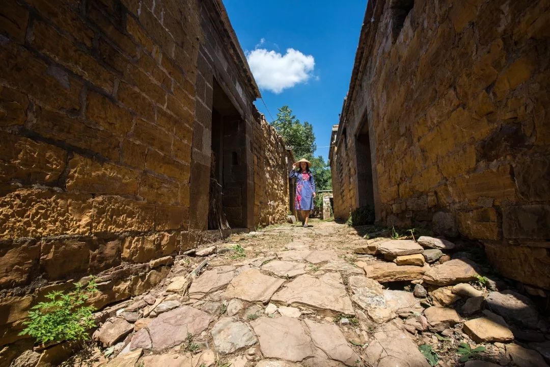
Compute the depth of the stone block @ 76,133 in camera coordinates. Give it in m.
1.47 meters

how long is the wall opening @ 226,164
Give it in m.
1.82 meters

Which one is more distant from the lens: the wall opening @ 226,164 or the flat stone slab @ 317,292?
the wall opening

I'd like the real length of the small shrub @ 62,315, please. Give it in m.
0.41 meters

